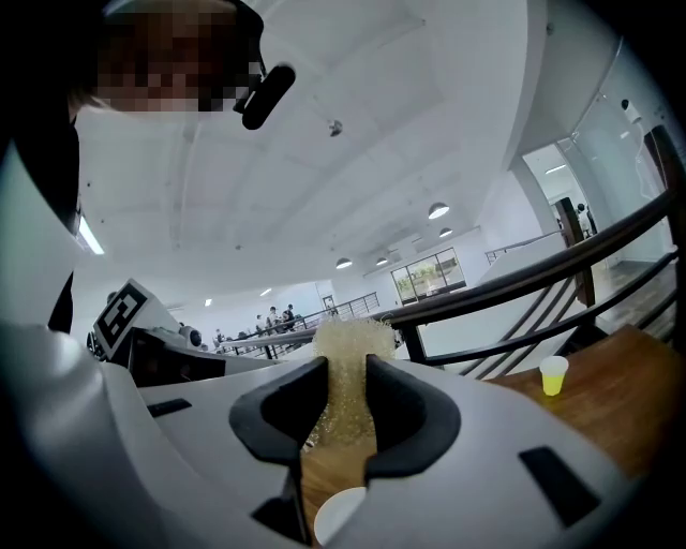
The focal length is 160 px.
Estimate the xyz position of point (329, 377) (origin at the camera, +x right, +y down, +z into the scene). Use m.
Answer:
(-0.011, 0.069, 0.099)

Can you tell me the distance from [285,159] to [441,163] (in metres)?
3.63

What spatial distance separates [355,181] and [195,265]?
4598mm

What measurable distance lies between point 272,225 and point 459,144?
196.77 inches

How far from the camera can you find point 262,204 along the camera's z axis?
322.8cm

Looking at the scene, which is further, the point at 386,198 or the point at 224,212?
the point at 386,198

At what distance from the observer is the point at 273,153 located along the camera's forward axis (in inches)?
89.66

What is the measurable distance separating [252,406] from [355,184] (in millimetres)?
4226

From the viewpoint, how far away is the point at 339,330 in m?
0.11

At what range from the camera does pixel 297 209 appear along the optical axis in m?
3.83

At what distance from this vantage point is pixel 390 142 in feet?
8.71

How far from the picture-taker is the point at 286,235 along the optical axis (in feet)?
15.03

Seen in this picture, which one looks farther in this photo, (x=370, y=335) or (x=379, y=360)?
(x=370, y=335)

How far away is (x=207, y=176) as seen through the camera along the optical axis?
2044 millimetres

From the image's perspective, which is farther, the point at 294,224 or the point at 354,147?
the point at 294,224

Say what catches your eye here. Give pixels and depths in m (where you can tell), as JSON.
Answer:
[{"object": "plate", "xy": [338, 517]}, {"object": "sponge", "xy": [344, 354], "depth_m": 0.104}]

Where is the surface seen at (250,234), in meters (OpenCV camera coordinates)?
(-2.562, -1.127, 3.927)

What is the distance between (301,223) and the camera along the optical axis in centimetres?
436.9
